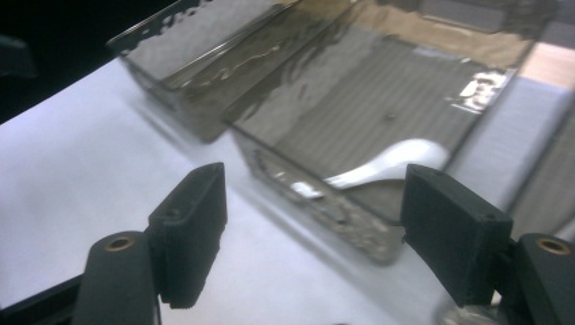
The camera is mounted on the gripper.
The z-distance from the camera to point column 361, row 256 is 21.9 centimetres.
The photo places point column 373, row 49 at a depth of 35.7 centimetres.
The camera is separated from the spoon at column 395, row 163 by 23.8 centimetres.
